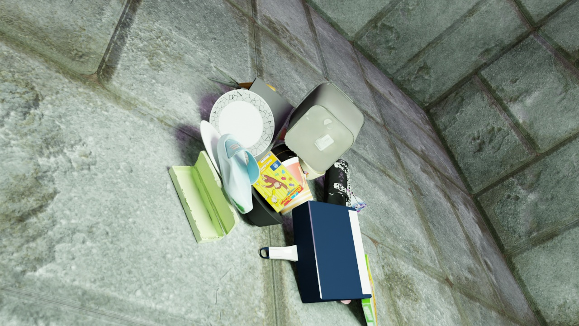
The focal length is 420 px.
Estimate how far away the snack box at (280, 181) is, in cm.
104.7
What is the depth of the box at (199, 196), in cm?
89.1
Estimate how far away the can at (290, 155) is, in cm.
123.3
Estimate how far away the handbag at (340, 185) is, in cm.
129.5
